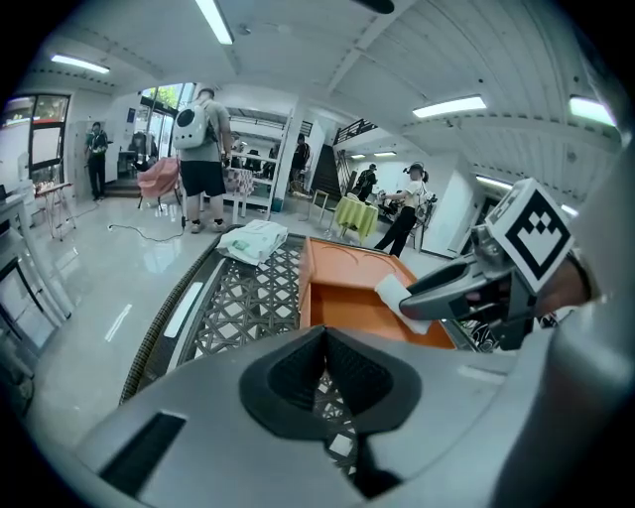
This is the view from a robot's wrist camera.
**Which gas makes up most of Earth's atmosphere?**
Nitrogen

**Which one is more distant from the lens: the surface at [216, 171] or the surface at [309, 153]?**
The surface at [309, 153]

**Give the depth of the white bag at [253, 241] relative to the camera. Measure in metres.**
Roughly 0.29 m

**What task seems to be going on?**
Handling a white item at an orange box

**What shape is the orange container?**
It is a rectangular, open box.

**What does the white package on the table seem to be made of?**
It seems to be made of soft plastic.

